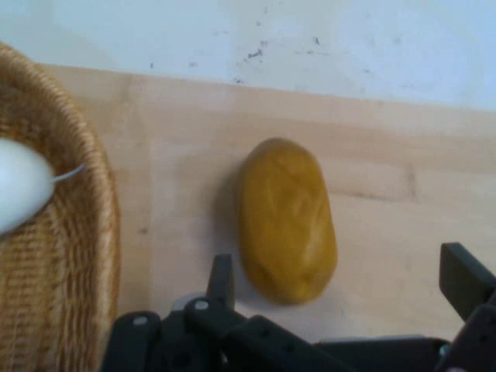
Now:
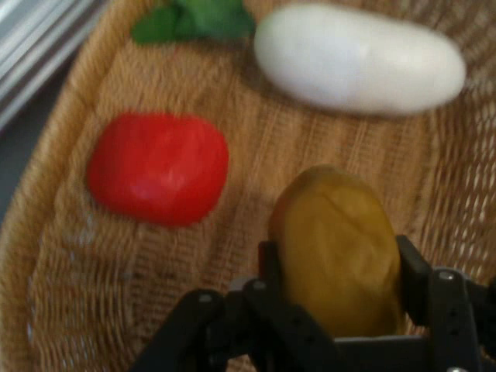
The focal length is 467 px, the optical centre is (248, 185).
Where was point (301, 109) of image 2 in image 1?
out of view
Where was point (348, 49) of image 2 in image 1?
out of view
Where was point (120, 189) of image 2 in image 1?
out of view
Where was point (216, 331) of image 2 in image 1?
moved
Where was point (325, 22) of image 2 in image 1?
out of view
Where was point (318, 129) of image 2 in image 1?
out of view
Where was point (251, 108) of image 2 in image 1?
out of view
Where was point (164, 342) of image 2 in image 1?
on the gripper
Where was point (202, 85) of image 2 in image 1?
out of view
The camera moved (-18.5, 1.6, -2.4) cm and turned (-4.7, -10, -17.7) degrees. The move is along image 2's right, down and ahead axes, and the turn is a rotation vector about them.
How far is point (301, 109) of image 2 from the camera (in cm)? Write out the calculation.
Match in image 1: out of view, so can't triangulate
Depth ≈ 31.2 cm
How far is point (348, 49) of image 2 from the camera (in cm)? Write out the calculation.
Match in image 1: out of view, so can't triangulate
Depth ≈ 26.8 cm
